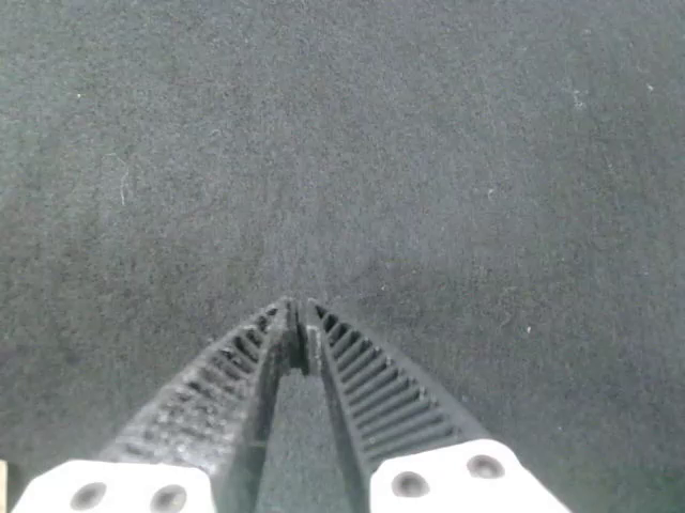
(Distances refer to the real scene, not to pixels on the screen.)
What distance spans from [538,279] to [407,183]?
5.3cm

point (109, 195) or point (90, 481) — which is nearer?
point (90, 481)

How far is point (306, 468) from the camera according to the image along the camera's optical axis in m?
0.147

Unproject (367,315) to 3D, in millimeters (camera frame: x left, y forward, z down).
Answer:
(-10, 157, 22)

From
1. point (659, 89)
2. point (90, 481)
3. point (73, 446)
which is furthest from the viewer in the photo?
point (659, 89)

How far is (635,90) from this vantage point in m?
0.172

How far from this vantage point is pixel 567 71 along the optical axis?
173mm

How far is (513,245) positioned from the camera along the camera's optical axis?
16.2 cm

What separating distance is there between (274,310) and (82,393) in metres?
0.074

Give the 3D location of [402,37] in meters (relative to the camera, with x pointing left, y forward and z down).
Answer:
(-0.024, 0.177, -0.076)

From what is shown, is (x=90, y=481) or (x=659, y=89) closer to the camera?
(x=90, y=481)

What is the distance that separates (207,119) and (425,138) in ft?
0.251

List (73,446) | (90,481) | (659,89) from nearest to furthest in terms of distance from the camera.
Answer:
1. (90,481)
2. (73,446)
3. (659,89)

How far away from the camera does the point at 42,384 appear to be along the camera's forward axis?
15.2cm

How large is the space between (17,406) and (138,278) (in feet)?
0.173

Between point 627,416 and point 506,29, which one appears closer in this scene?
point 627,416

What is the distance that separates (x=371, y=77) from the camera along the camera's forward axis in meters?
0.174

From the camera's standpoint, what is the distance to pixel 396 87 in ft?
0.567

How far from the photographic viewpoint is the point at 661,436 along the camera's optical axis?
148mm

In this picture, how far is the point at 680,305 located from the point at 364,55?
135mm

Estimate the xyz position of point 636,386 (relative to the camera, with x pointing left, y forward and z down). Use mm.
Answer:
(-93, 152, 43)

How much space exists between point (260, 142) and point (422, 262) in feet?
0.226

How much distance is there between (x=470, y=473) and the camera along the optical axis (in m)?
0.076
